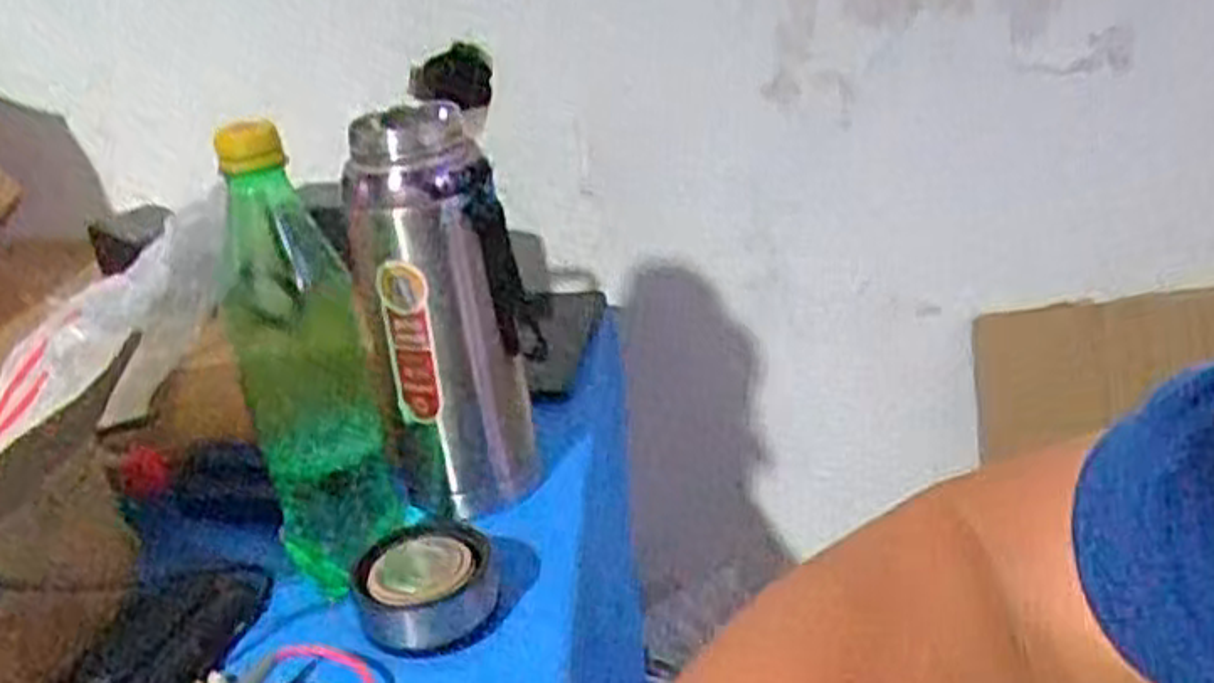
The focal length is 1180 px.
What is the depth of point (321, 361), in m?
0.55
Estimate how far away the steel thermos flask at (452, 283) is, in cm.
64.0
